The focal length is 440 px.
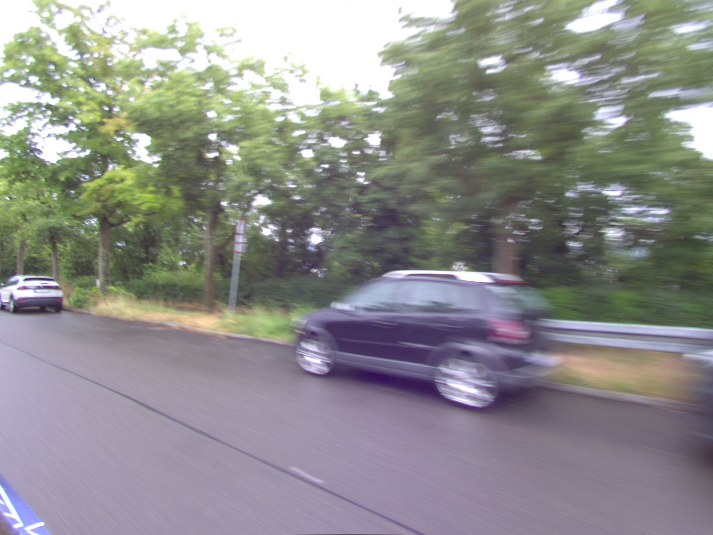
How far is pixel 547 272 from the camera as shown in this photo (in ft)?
44.6

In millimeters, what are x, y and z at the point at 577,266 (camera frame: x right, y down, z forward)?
(5816, -20, 11777)

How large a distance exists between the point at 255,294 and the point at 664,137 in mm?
15602

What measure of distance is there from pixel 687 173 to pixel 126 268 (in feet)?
91.0

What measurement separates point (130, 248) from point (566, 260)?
22236 millimetres

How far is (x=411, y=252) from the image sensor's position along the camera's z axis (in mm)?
13639

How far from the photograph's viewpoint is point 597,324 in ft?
19.9

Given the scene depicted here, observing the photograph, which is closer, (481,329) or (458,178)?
(481,329)

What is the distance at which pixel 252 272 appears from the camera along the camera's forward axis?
18900 millimetres

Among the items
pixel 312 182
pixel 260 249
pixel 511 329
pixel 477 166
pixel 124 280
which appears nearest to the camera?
pixel 511 329

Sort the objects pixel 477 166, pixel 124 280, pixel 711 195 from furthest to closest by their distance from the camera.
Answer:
pixel 124 280
pixel 711 195
pixel 477 166

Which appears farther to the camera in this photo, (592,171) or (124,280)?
(124,280)

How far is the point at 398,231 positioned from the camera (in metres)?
13.6

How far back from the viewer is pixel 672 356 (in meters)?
5.65

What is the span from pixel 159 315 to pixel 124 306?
314 cm

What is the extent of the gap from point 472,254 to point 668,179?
5.88 m

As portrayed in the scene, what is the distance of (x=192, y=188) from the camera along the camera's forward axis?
13.3 m

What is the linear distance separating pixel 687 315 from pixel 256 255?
12987 millimetres

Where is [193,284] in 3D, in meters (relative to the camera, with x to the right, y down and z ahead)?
(-8.12, 0.80, 22.00)

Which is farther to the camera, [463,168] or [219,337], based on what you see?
[219,337]

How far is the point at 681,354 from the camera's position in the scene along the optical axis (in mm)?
5603

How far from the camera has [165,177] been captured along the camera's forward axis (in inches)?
510

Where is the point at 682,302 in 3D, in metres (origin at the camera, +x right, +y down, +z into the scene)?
(6.29, 0.66, 8.67)
